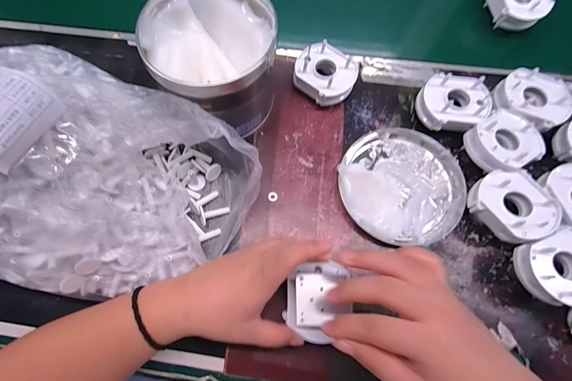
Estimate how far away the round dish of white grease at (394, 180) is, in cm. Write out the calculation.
Endpoints: (338, 187), (466, 187)
Physical span ≈ 13.6 cm
Span in pixels = 466 − 338 = 128 px
Focal length ≈ 290 px
Distance from the camera = focal length × physical span / span in pixels = 290 × 13.6 / 128 = 30.8 cm
